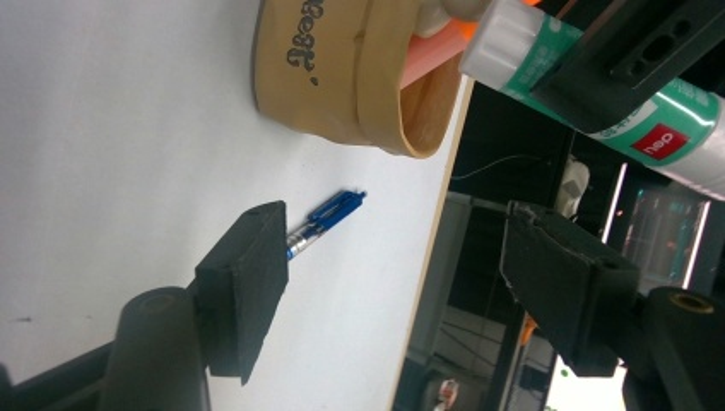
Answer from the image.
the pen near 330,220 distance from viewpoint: 0.238 meters
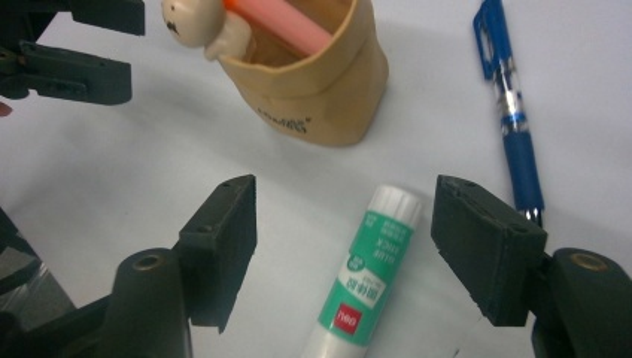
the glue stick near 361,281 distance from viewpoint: 0.141 meters
